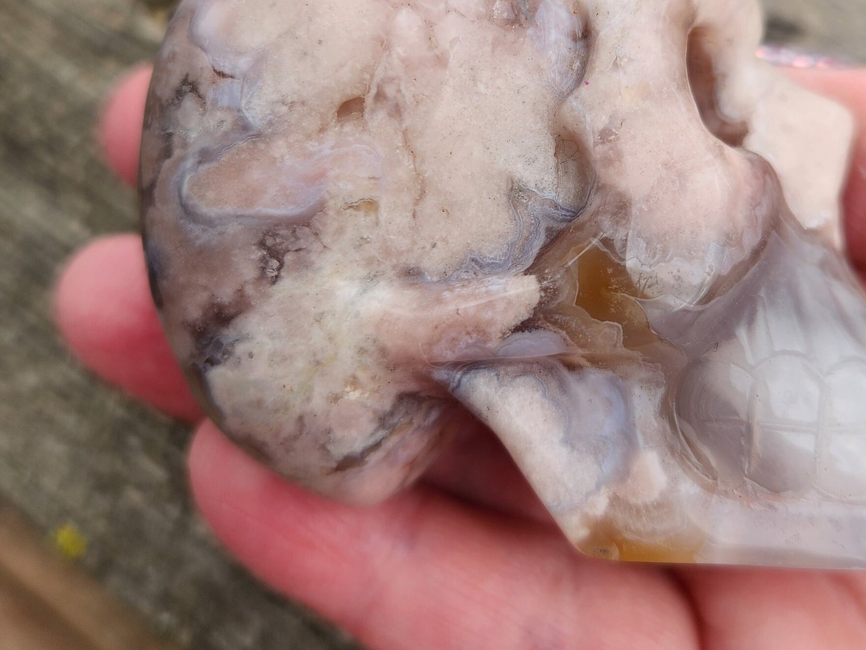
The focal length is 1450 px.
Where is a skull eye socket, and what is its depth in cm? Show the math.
Pixel: (708, 91)
Endpoints: (690, 34), (731, 147)
Apparent size = √((731 − 690)² + (147 − 34)²) = 120 px
True size ≈ 1.0 cm
Distance from the camera = focal length × true size / apparent size = 1450 × 1.0 / 120 = 12.1 cm
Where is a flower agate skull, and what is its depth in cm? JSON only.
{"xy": [530, 223], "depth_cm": 11.3}
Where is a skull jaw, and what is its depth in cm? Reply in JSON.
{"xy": [737, 431], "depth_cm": 11.8}
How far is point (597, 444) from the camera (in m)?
0.116
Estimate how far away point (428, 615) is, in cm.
12.8
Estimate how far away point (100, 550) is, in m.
0.141
